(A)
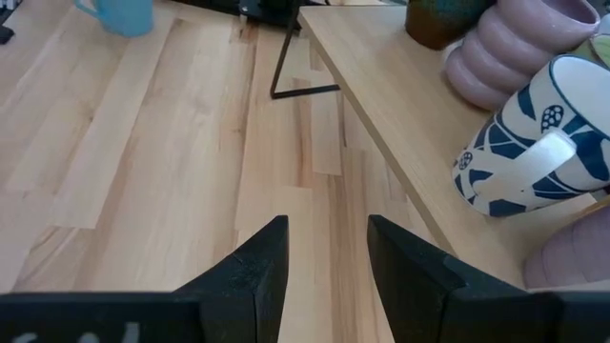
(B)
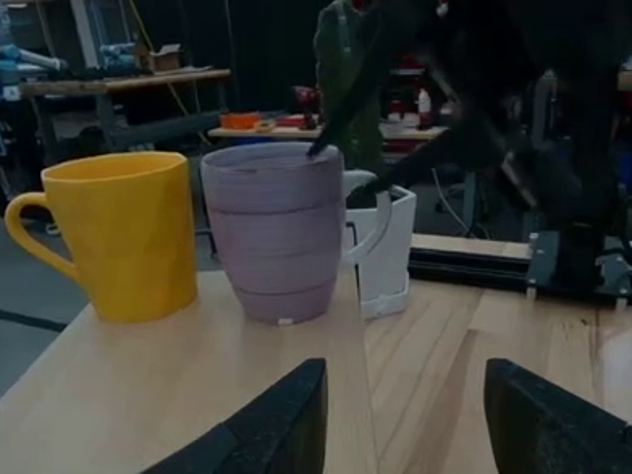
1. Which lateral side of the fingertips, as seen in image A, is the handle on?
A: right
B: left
A
